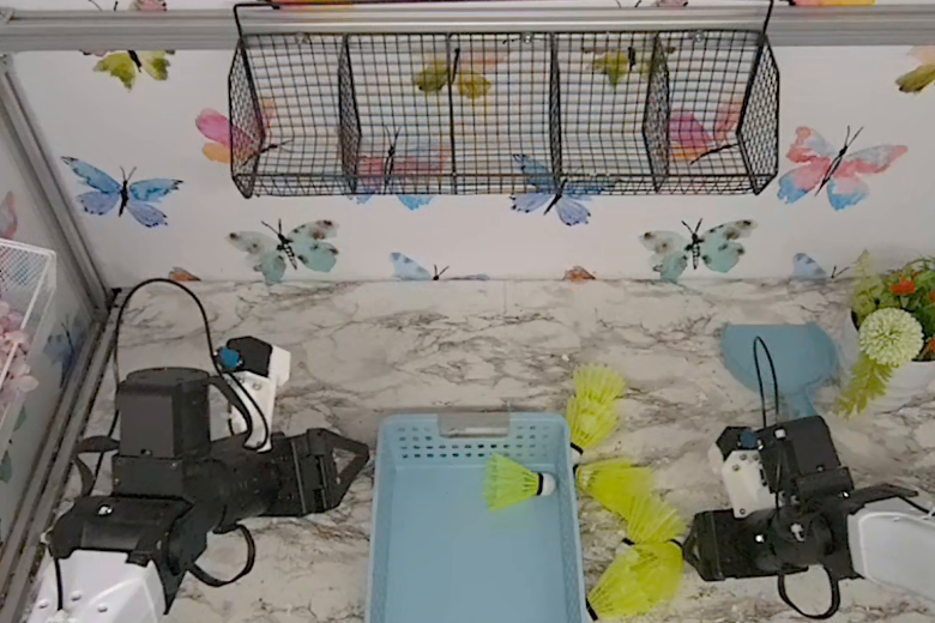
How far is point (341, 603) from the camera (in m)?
0.950
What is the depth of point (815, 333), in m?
1.195
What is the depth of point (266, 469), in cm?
71.3
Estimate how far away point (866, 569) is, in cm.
67.7
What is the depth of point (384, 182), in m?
1.138
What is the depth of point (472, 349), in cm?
117.9
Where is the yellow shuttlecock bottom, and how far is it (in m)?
(506, 479), 0.997 m
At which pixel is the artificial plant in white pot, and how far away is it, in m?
(909, 320), 0.988 m
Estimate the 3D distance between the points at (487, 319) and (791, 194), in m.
0.424
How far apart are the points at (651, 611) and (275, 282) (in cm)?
67.8
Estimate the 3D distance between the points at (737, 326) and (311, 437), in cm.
68.3
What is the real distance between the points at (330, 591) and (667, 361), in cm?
51.5
